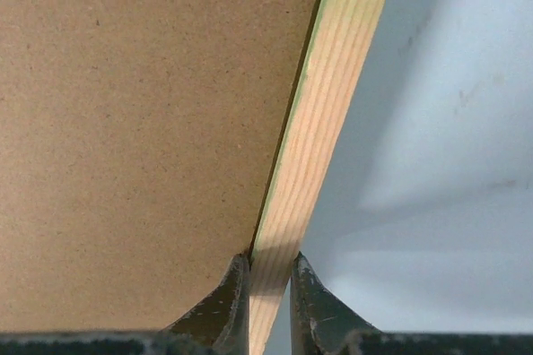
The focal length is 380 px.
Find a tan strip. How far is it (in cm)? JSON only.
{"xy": [343, 51], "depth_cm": 10.6}
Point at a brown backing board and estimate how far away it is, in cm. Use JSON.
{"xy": [87, 112], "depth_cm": 12.1}
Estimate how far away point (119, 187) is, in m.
0.135
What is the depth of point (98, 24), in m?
0.108
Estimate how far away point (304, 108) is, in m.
0.116
